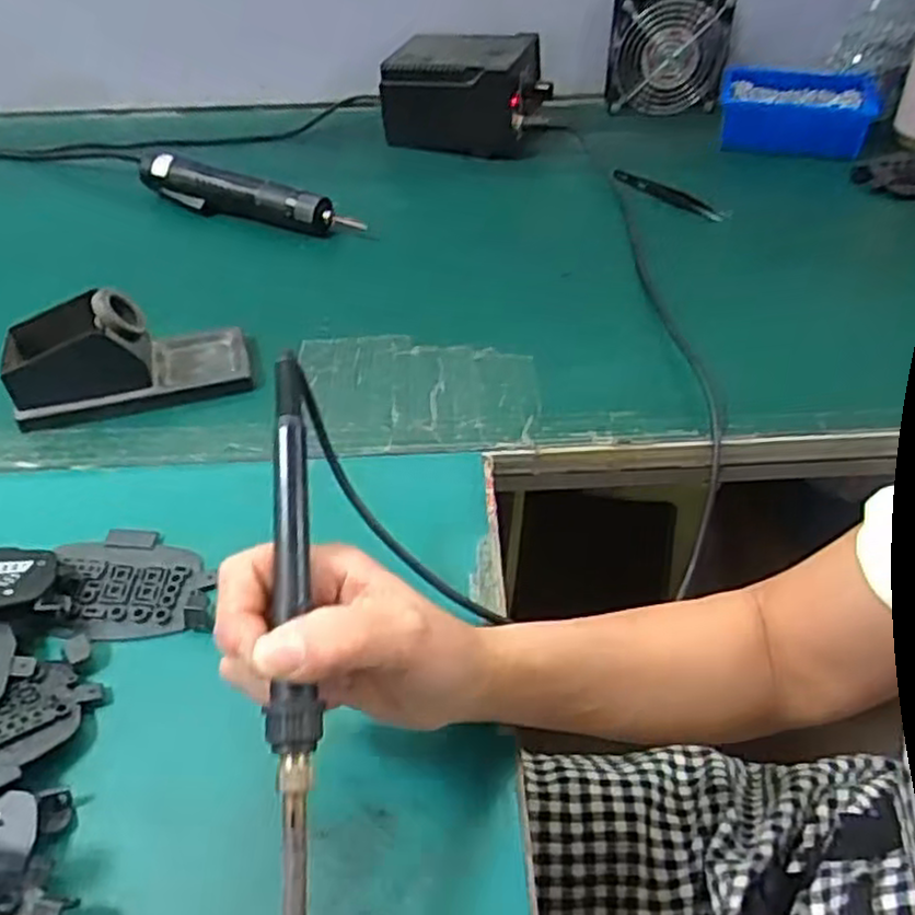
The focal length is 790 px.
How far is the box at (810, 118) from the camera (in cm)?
79.9
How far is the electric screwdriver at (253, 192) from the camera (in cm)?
72.2
